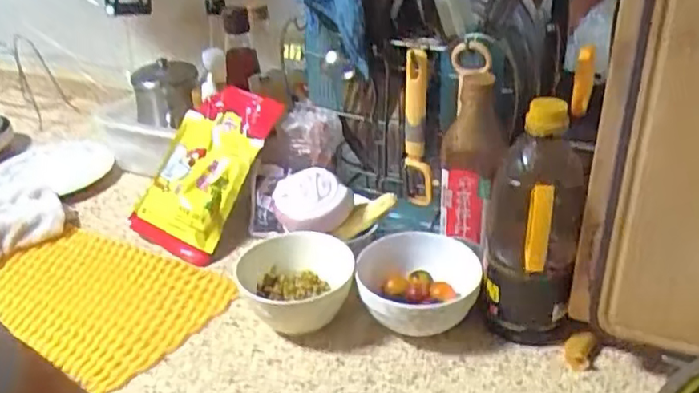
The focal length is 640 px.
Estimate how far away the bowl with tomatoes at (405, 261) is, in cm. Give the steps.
Opposite edges: (354, 277), (482, 277)
True size ~ 13.7 cm
Size in the image = 482 - 354 = 128 px
Depth = focal length * true size / size in the image = 640 * 13.7 / 128 = 68.5 cm
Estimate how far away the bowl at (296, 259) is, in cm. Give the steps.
Opposite edges: (234, 278), (353, 278)
True size ~ 13.5 cm
Size in the image = 353 - 234 = 119 px
Depth = focal length * true size / size in the image = 640 * 13.5 / 119 = 72.6 cm
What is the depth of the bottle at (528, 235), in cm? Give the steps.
Opposite edges: (549, 96), (520, 343)
True size ~ 24.3 cm
Size in the image = sqrt((549 - 520)**2 + (343 - 96)**2) = 249 px
Depth = focal length * true size / size in the image = 640 * 24.3 / 249 = 62.5 cm
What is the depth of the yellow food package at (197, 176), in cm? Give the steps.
Opposite edges: (243, 89), (165, 249)
True size ~ 24.0 cm
Size in the image = sqrt((243 - 165)**2 + (249 - 89)**2) = 178 px
Depth = focal length * true size / size in the image = 640 * 24.0 / 178 = 86.3 cm
